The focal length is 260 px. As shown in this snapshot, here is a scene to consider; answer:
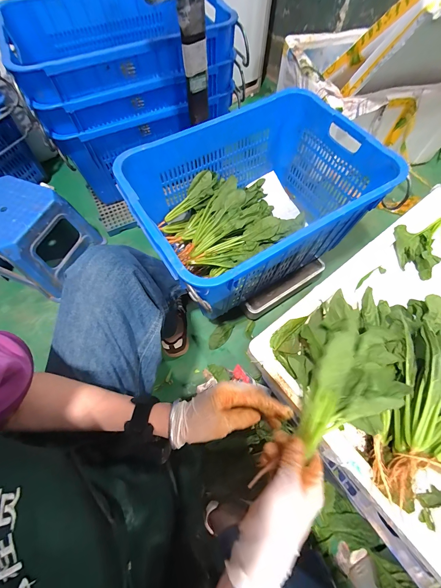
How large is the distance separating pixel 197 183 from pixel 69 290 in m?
0.542

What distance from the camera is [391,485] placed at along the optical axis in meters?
0.340

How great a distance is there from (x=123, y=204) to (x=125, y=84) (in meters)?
0.419

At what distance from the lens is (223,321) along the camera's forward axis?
2.748 ft

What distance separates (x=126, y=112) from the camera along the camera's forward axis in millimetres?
718

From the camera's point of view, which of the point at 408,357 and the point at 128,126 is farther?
the point at 128,126

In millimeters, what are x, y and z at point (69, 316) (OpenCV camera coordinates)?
(-210, 32, 355)

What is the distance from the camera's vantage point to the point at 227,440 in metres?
0.620

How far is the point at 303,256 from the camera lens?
697 millimetres

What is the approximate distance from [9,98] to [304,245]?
43.81 inches

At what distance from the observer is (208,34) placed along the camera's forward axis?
2.086 ft

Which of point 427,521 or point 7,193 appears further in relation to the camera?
point 7,193

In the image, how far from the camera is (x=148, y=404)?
323 millimetres

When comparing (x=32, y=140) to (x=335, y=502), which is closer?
(x=335, y=502)

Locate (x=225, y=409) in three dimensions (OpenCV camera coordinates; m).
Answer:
(0.006, 0.145, 0.319)

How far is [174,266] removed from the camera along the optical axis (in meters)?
0.476

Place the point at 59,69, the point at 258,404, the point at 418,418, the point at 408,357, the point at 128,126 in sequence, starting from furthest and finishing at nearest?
the point at 128,126 → the point at 59,69 → the point at 408,357 → the point at 418,418 → the point at 258,404

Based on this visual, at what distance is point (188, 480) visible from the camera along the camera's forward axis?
0.453m

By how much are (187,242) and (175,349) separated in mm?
312

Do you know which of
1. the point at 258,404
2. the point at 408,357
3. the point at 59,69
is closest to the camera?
the point at 258,404

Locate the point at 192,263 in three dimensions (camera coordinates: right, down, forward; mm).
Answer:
(-71, -77, 648)

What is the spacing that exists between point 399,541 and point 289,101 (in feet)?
3.141

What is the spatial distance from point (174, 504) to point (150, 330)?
0.903 feet
